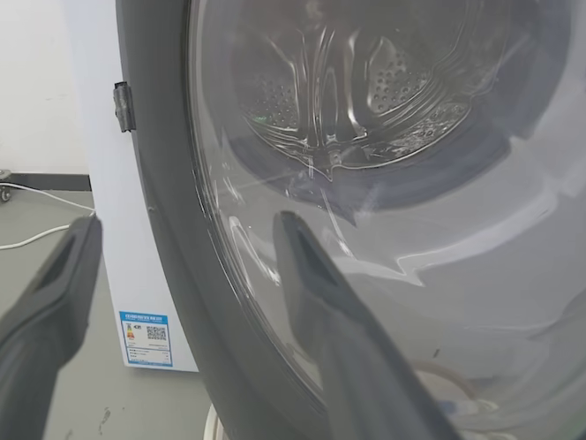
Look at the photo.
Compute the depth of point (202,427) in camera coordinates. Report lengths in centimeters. About 60.0 cm.
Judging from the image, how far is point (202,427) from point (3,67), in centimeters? Best guess: 91.9 cm.
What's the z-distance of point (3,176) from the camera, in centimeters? That's 103.7 cm.
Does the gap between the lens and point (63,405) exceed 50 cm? yep
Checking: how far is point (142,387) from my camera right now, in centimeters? Approximately 63.8 cm.
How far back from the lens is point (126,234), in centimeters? It's 49.5 cm away.
